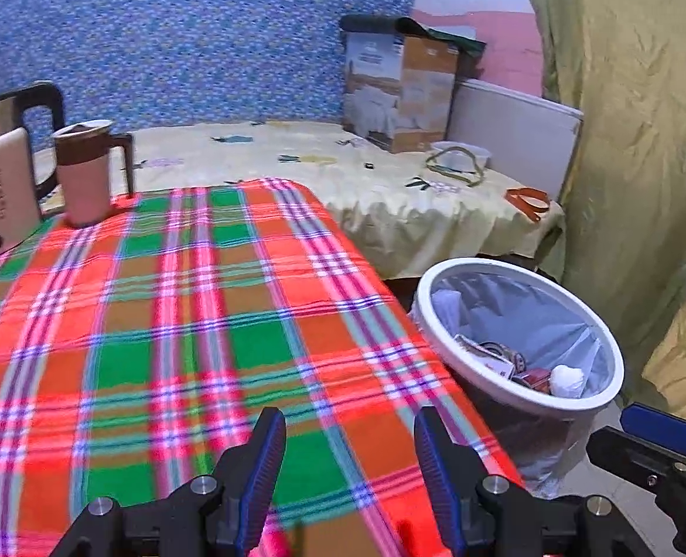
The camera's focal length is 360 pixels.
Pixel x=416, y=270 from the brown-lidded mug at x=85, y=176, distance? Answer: 74.2 cm.
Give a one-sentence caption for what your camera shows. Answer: A black gripper reaches over a table with a bright plaid cloth, with a cream patterned bed cover and a cardboard box behind it.
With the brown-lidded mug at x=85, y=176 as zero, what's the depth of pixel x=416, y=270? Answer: 51.7 cm.
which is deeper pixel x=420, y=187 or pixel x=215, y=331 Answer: Pixel x=420, y=187.
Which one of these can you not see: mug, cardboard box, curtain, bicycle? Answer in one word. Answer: Bicycle
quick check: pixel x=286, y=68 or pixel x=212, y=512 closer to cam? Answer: Pixel x=212, y=512.
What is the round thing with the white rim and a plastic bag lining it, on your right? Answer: It is a trash bin with some rubbish in it.
